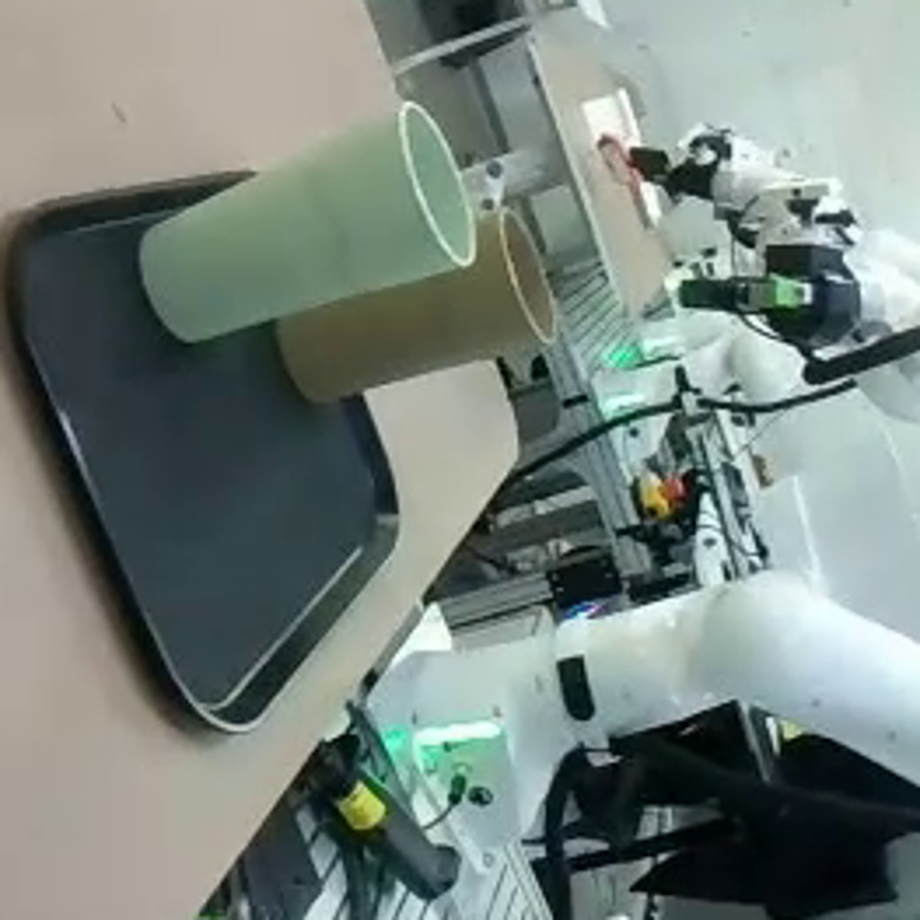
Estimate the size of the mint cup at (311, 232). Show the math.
Real span ≈ 17.3 cm
Edges: (147, 297), (457, 176)
Span in the image = √((457 − 147)² + (297 − 176)²) = 333 px
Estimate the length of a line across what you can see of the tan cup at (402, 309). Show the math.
Real span ≈ 16.5 cm
Edges: (282, 342), (539, 273)
Span in the image = √((539 − 282)² + (342 − 273)²) = 266 px
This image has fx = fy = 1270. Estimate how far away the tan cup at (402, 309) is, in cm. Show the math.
Distance = focal length × real span ÷ span in the image = 1270 × 16.5 ÷ 266 = 78.8 cm
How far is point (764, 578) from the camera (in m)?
1.079
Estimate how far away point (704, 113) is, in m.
5.194
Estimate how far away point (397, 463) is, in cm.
91.0
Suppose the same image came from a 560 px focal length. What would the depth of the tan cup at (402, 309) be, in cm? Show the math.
Distance = focal length × real span ÷ span in the image = 560 × 16.5 ÷ 266 = 34.7 cm
